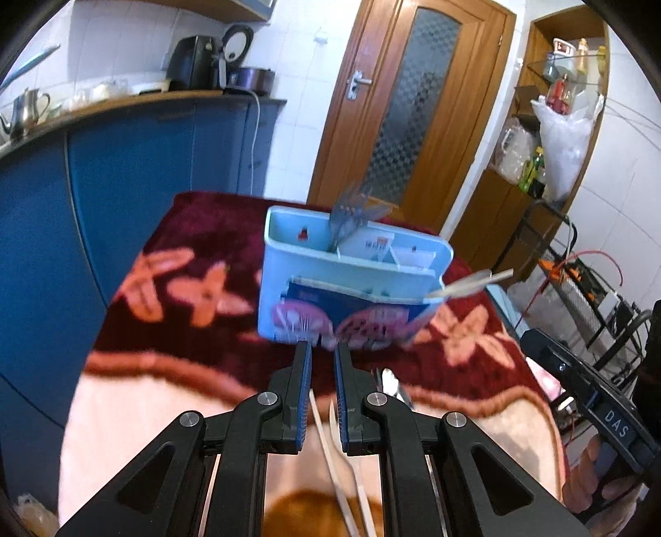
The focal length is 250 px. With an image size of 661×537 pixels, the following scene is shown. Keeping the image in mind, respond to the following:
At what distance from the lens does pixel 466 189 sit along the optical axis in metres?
1.281

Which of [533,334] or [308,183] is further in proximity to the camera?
[308,183]

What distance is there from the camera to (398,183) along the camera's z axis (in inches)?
54.30

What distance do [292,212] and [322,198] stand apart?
1364 millimetres

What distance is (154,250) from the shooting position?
293 mm

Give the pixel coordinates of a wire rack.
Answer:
(587,281)

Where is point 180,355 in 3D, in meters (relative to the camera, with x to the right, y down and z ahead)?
(-0.134, 0.068, 0.203)

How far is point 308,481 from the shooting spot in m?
0.151

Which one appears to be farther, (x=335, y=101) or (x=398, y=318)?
(x=335, y=101)

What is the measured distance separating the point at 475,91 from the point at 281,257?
153.6 cm

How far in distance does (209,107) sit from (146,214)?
427 millimetres

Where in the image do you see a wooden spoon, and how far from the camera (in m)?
[471, 283], 0.228 m

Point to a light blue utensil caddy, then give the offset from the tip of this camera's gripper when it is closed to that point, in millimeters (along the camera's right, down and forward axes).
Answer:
(331, 269), offset (5, -45, 58)

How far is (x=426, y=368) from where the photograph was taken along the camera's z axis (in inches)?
10.24

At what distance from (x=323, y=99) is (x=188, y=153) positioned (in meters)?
0.887

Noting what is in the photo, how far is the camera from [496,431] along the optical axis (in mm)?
205

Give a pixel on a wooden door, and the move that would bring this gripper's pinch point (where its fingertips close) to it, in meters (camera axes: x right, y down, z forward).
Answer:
[405, 103], offset (0.434, -1.000, 0.950)

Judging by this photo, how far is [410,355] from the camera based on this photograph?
27.1 centimetres

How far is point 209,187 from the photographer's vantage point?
90.7 cm

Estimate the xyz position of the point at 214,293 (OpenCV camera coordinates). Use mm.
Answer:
(-128, 12, 276)

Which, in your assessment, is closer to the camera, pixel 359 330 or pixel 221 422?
pixel 221 422
